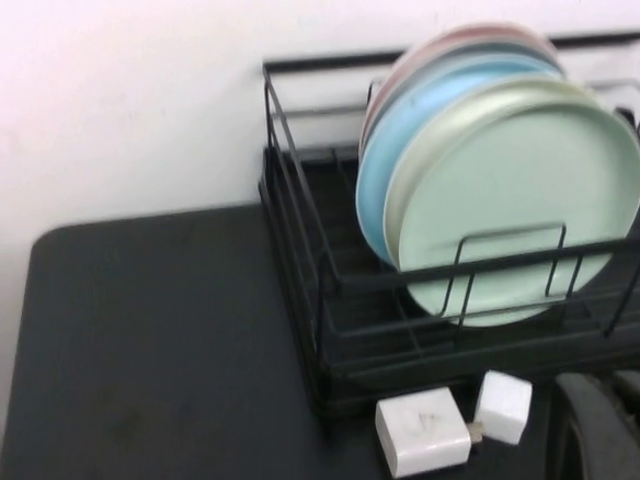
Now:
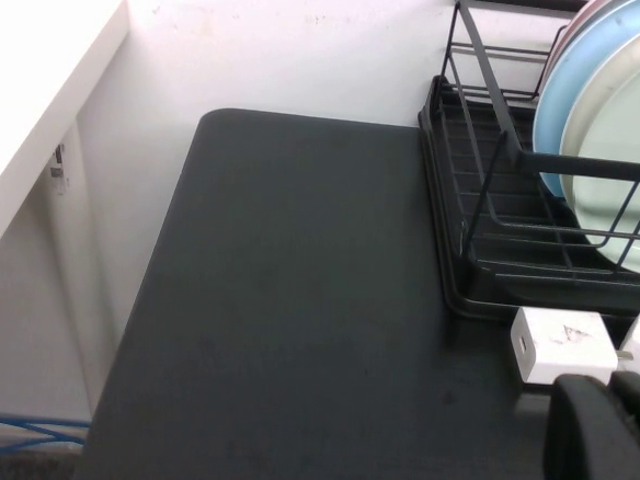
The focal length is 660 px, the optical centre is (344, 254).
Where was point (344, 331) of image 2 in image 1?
[215, 472]
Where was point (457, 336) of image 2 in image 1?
[326, 443]
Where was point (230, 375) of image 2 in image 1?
out of view
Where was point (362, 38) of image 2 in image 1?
[182, 126]
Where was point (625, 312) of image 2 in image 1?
[473, 374]
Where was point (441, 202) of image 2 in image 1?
[291, 291]
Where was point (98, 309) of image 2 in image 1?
out of view
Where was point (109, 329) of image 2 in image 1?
out of view
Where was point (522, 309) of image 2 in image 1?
[379, 404]
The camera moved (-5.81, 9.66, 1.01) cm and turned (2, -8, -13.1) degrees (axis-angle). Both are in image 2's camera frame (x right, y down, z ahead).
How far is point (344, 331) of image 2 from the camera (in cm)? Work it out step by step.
In image 1: (215, 472)
Lens distortion: small
Corrected for the turn = (215, 472) rotated by (-2, 8, 13.1) degrees = (259, 468)
Disparity in y = 468 - 331 = 137 px
Pixels from centre = 468 - 254 = 214 px
Depth = (focal length * move down - pixels from centre * move ahead) / disparity = (660 * 9.66 - 214 * 1.01) / 137 = (6375.6 - 216.14) / 137 = 6159.46 / 137 = 45.0 cm
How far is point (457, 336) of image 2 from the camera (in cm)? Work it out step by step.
In image 1: (326, 443)
Lens distortion: small
Corrected for the turn = (326, 443) rotated by (-2, 8, 13.1) degrees = (372, 470)
Disparity in y = 470 - 336 = 134 px
Pixels from centre = 470 - 254 = 216 px
Depth = (focal length * move down - pixels from centre * move ahead) / disparity = (660 * 9.66 - 216 * 1.01) / 134 = (6375.6 - 218.16) / 134 = 6157.44 / 134 = 46.0 cm
